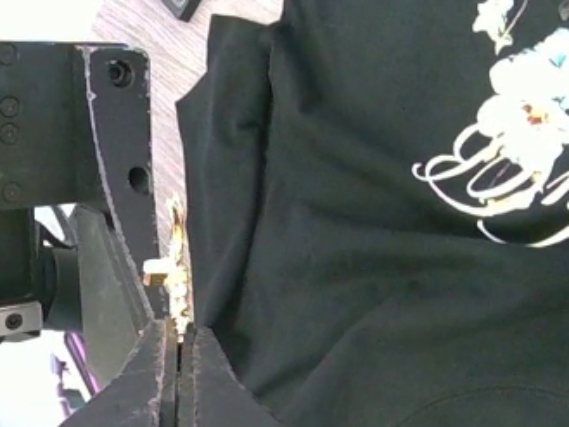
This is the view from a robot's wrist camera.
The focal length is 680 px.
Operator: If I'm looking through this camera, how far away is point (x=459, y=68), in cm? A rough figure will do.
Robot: ~35 cm
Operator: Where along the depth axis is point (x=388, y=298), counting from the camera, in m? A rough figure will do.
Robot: ~0.34 m
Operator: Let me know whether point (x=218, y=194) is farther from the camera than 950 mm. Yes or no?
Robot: no
